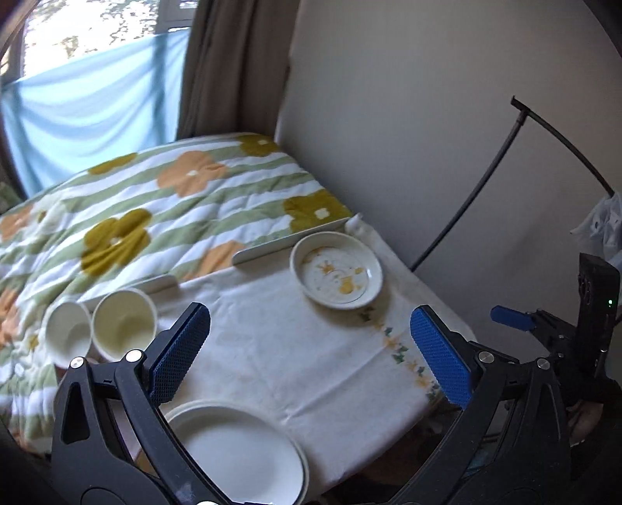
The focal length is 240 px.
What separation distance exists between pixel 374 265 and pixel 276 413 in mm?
334

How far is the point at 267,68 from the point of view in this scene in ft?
3.333

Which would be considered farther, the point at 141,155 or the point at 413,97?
the point at 141,155

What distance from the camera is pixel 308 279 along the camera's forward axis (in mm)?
440

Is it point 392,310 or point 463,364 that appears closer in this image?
point 463,364

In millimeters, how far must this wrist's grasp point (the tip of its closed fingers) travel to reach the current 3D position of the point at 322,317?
282

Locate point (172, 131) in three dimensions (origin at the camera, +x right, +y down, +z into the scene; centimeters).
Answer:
(-81.1, -61.9, 111.5)

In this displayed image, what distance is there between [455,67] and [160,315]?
3.100 ft

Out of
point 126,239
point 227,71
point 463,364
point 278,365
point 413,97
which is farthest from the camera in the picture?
point 227,71

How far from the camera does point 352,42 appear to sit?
28.29 inches

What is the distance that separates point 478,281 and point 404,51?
2.756 feet

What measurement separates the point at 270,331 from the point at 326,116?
3.137ft

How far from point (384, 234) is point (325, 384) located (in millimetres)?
739

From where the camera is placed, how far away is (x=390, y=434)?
261 mm

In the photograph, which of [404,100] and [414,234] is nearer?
[404,100]

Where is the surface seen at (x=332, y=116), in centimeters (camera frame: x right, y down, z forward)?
(8.9, -54.0, 96.5)

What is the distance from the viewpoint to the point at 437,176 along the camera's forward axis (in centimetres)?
68.6

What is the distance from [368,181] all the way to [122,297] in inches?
35.35

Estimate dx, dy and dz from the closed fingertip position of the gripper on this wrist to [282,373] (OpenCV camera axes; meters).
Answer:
(-0.043, 0.165, 0.180)

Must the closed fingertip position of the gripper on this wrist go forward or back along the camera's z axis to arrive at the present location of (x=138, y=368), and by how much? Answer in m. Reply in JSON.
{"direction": "back", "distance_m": 0.076}

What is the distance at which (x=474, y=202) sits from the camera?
63.6 centimetres

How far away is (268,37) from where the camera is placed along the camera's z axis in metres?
0.888

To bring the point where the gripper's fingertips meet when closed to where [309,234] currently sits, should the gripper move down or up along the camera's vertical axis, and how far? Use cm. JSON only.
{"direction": "up", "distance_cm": 4.2}

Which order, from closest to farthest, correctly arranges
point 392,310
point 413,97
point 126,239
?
point 392,310
point 126,239
point 413,97

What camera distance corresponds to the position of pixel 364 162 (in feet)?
3.011

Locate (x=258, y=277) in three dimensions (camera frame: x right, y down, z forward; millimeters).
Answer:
(-95, 69, 416)

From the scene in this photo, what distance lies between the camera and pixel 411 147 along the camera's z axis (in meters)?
0.728
